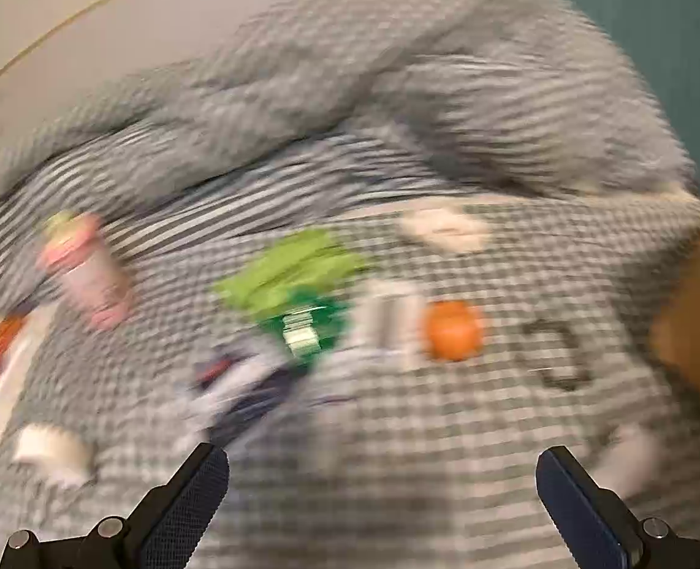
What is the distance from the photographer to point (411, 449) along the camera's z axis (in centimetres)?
26.0

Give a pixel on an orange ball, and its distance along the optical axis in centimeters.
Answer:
(454,328), 30.2 centimeters

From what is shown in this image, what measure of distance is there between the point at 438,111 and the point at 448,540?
449 millimetres

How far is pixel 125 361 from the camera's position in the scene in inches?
14.50

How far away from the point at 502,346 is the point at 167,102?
1.564 feet

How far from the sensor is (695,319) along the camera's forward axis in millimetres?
205

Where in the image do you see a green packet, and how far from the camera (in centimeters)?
(292,276), 38.1 centimeters

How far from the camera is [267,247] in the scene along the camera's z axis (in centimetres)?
47.4

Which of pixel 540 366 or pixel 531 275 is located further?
pixel 531 275

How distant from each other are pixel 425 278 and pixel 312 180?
0.209 metres

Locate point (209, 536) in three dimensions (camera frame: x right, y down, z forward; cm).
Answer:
(-11.2, 18.3, 22.4)

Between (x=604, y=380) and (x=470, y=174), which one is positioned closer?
(x=604, y=380)

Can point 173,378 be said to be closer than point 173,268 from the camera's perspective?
Yes

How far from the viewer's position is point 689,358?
0.212m

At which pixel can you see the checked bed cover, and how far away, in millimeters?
(396, 564), 194 millimeters

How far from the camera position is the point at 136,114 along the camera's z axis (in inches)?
19.11

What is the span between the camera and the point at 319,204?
0.513 m

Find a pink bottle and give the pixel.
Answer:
(87, 281)

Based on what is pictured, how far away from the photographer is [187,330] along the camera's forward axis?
0.389 m

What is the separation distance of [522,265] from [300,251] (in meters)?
0.244

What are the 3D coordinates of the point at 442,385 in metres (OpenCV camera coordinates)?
(0.076, 0.083, 0.299)
